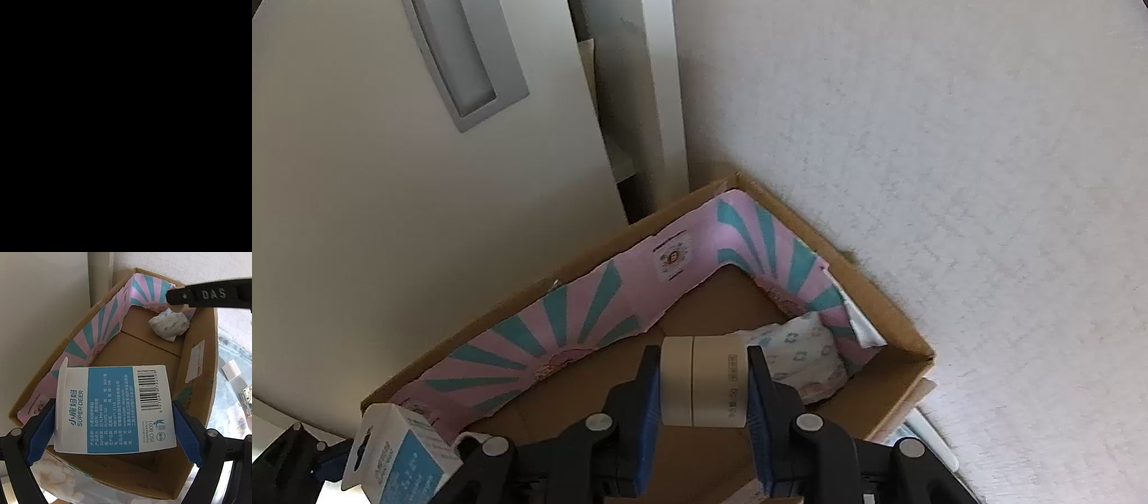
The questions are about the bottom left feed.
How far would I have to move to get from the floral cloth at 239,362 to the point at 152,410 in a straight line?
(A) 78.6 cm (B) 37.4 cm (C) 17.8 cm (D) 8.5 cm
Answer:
B
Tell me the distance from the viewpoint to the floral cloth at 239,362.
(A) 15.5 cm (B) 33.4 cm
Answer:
B
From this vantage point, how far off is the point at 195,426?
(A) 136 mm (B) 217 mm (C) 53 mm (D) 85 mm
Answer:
D
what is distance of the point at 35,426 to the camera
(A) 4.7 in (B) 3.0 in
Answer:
B
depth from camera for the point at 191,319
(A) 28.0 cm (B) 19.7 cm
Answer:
A
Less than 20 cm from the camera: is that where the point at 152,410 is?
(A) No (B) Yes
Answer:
B
